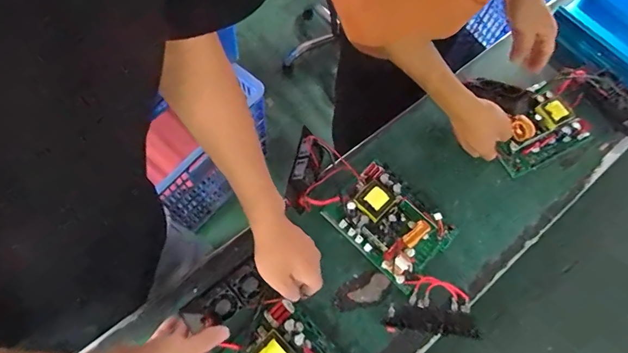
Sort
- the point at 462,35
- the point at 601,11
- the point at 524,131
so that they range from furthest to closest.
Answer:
the point at 462,35
the point at 601,11
the point at 524,131

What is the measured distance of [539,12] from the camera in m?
0.545

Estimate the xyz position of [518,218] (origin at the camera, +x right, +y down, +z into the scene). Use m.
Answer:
(0.300, 0.062, 0.576)

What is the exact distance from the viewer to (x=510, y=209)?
22.93 inches

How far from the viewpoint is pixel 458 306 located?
1.622 feet

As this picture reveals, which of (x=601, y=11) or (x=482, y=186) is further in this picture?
(x=601, y=11)

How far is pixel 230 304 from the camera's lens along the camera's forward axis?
0.494m

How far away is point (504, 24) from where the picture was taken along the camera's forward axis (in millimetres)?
1087

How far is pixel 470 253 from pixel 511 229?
0.229ft

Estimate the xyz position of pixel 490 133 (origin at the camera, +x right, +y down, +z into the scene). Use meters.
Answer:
(0.241, -0.059, 0.535)

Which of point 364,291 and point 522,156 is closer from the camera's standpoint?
point 364,291

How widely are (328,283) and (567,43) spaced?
1.931ft

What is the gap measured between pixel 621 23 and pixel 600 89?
198 millimetres

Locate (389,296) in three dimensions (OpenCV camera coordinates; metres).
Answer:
(0.103, 0.165, 0.538)

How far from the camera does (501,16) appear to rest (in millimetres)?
1075

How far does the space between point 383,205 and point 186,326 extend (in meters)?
0.305

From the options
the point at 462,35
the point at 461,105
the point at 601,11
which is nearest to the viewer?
the point at 461,105

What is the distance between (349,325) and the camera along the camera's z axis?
523mm

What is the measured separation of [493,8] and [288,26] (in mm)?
732

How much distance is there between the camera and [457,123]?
1.761 feet

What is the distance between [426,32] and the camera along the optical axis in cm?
41.0

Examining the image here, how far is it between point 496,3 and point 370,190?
811mm
